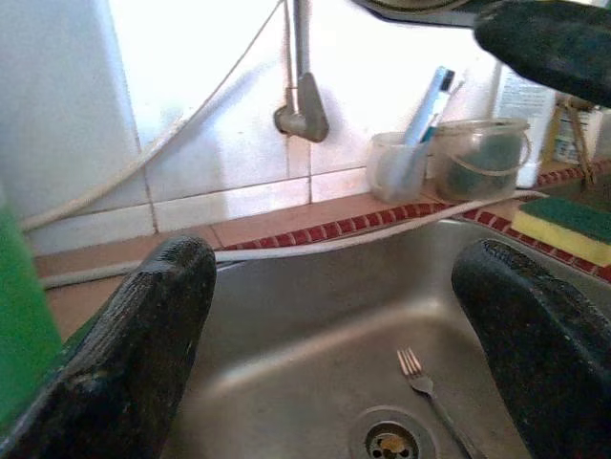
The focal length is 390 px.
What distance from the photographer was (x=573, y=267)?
37.1 centimetres

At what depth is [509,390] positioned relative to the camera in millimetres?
78

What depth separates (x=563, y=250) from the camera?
37.7 cm

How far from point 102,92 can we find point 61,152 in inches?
2.61

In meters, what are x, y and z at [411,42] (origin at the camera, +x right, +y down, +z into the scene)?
(0.126, -0.223, 0.472)

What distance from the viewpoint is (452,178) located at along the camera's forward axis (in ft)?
1.536

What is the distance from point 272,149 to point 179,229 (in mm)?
138

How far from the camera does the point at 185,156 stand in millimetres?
403

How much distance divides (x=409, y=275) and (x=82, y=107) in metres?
0.401

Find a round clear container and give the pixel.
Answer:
(479, 157)

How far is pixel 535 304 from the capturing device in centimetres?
7.3

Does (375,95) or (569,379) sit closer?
(569,379)

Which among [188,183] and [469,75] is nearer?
[188,183]

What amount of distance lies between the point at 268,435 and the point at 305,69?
384mm

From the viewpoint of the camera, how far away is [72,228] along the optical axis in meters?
0.375

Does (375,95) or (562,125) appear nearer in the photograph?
(375,95)

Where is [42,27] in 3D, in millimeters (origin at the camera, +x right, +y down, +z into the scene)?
(-216, -160, 314)

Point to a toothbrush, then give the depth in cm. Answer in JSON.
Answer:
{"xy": [400, 163], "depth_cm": 46.0}

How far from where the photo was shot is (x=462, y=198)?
47.3cm
